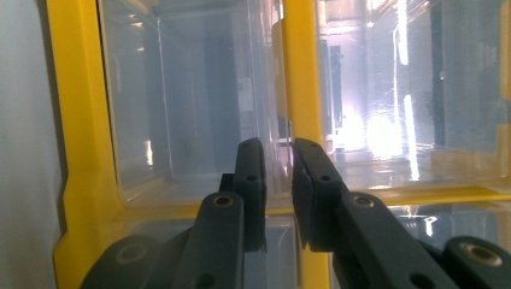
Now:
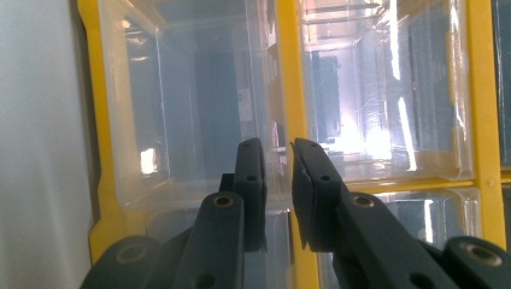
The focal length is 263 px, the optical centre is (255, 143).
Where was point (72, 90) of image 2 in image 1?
[32, 76]
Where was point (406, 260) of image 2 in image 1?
on the gripper
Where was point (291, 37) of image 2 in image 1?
[304, 17]
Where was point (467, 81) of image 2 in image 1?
out of view
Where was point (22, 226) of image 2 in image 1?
out of view
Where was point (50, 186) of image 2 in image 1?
out of view
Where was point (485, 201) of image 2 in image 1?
out of view
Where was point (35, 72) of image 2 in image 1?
out of view
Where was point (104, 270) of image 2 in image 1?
on the gripper
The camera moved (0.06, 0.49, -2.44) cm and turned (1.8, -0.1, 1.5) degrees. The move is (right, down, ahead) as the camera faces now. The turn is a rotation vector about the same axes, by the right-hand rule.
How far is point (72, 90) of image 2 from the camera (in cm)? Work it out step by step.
Match in image 1: (32, 76)
Lens distortion: small
With the camera's turn undone = (32, 76) rotated by (-1.8, 0.1, -1.5) degrees = (33, 91)
Disparity in x = 33 - 72 = -39 px
Pixels from centre = 33 - 255 = -222 px
Depth = (focal length * move right - pixels from centre * move ahead) / disparity = (263 * 0.06 - (-222) * (-2.44)) / (-39) = (15.78 - 541.68) / (-39) = -525.9 / (-39) = 13.5 cm
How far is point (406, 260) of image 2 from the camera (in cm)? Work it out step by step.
Match in image 1: it moves with the camera, so can't triangulate
Depth ~ 5.1 cm
